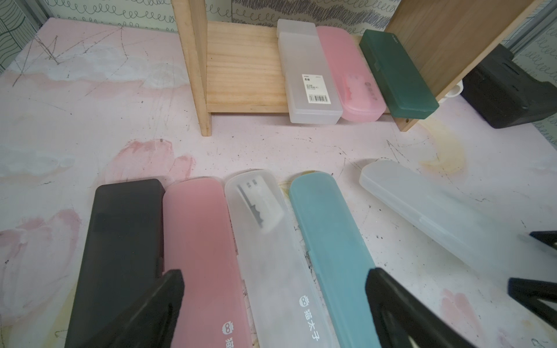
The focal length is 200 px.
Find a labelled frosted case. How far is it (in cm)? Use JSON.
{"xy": [285, 301], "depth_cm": 21.7}
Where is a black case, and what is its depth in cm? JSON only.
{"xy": [502, 92], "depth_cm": 43.2}
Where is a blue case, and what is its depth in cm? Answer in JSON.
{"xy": [339, 254], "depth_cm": 25.2}
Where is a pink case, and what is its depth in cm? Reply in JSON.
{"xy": [362, 100], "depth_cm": 29.2}
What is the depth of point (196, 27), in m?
0.215
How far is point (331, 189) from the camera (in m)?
0.296
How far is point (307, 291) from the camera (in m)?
0.226
